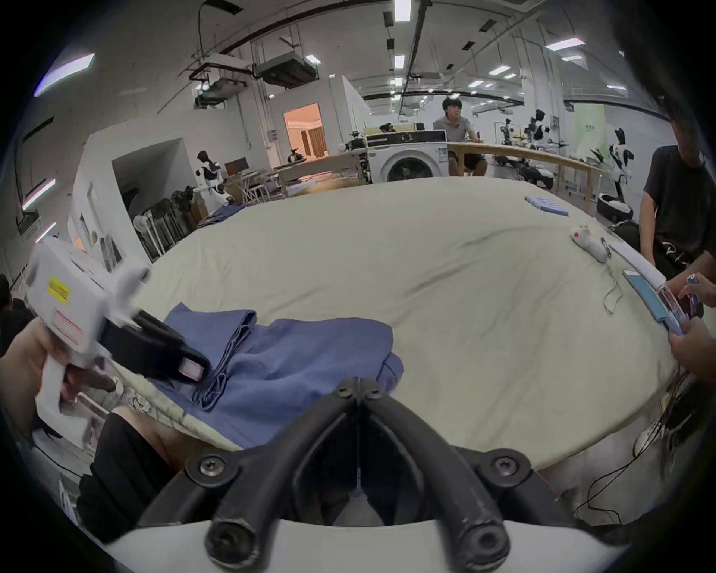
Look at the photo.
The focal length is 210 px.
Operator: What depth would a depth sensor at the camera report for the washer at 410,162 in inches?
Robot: Approx. 53.6 inches
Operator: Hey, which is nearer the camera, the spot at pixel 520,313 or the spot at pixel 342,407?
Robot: The spot at pixel 342,407
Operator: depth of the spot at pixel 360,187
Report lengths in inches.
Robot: Approx. 39.2 inches
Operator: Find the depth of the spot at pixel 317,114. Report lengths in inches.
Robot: Approx. 189.5 inches
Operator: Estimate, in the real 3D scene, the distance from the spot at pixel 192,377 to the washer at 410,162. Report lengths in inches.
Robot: Approx. 65.5 inches
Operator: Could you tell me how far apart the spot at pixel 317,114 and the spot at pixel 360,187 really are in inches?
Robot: Approx. 238.2 inches
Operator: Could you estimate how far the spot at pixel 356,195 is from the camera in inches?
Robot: Approx. 33.2 inches
